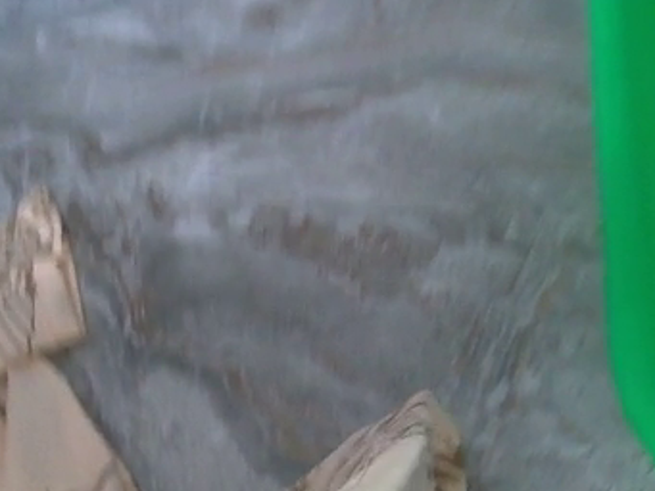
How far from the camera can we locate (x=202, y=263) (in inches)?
18.31

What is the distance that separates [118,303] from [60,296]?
0.047m

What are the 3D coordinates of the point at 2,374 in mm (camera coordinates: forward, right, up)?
(482, -213, -85)

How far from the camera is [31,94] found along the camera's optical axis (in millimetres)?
595

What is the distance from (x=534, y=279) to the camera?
38.6 centimetres

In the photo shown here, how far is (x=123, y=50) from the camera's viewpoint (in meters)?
0.576

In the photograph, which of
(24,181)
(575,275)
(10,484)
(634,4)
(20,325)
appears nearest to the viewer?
(634,4)

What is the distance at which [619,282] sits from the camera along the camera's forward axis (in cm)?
27.3

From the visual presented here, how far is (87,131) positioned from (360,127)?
0.703ft

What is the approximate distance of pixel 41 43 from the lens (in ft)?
2.024

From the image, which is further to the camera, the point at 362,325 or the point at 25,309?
the point at 25,309

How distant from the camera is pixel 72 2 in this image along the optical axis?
0.624 m

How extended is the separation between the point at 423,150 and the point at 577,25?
0.374 feet

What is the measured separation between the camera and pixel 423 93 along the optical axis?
461 millimetres

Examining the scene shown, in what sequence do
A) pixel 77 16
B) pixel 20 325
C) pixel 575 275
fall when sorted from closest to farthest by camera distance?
pixel 575 275 → pixel 20 325 → pixel 77 16

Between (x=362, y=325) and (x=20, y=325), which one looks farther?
(x=20, y=325)

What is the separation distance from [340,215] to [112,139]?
197 mm

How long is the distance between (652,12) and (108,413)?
0.374 meters

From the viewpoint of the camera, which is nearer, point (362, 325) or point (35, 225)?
point (362, 325)

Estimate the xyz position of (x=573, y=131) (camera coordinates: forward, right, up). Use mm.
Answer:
(415, 134, 62)

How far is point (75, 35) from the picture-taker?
0.605 metres

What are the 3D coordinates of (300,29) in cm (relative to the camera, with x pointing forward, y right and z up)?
(52.0, -1.9, 14.6)

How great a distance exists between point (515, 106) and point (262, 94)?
0.553ft
